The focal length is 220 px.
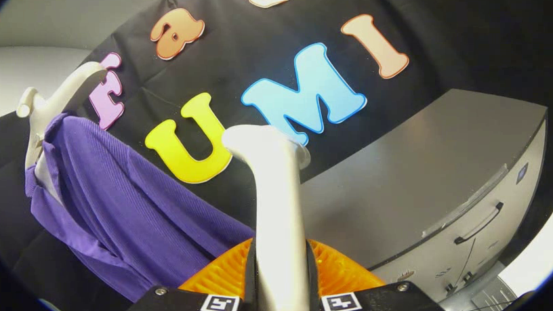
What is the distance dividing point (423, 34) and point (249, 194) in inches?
37.90

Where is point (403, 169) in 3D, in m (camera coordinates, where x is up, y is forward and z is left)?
(-0.033, 0.366, -0.236)

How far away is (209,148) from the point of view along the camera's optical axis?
0.756m

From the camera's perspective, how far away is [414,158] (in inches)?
14.66

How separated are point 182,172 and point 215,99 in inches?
12.88

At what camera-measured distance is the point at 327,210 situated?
39.0cm

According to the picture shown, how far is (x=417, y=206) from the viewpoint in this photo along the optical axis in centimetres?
27.7

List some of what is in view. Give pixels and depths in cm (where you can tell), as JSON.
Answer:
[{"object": "plastic garment steamer", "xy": [277, 217], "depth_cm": 12.4}, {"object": "white plastic hanger", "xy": [62, 92]}]

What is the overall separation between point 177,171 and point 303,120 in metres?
0.500

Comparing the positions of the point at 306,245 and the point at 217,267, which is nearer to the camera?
the point at 217,267

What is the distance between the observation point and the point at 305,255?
114mm

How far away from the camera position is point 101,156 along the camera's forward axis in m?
0.227

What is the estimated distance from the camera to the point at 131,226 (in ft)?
0.817

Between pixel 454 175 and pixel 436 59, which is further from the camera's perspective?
pixel 436 59

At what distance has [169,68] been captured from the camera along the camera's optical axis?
70.7cm

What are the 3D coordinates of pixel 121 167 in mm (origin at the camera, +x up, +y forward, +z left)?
(-21, 238, 201)

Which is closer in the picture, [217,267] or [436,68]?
[217,267]

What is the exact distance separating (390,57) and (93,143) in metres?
0.875
